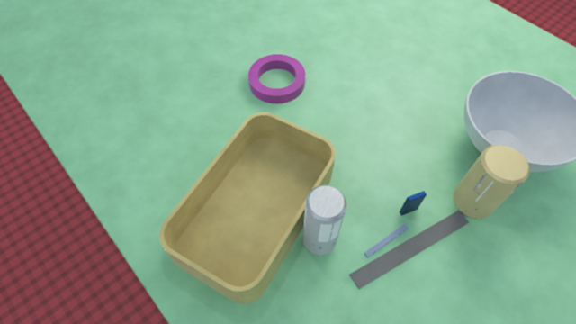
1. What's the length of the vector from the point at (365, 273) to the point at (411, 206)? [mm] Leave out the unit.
128
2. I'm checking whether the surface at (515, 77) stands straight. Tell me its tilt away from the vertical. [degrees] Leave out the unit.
9
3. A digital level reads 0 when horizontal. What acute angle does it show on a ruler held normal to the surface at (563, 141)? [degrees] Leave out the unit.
34
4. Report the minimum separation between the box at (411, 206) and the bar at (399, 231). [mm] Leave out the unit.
15
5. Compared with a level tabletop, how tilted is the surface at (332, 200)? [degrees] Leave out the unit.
0
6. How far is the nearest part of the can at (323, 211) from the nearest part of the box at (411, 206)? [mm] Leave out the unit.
113
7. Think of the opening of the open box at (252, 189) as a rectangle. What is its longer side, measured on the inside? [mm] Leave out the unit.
267
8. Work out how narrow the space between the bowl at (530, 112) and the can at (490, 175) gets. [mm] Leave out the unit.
9
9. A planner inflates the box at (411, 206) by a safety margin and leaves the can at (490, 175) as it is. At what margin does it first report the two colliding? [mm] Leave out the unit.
63
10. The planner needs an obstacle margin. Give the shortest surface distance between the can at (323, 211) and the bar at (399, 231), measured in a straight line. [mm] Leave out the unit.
44
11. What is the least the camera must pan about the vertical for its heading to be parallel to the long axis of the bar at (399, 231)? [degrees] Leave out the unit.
56
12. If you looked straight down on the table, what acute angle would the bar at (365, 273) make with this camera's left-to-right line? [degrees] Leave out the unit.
29
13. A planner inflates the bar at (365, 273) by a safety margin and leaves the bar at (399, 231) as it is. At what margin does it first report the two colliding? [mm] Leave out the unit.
8
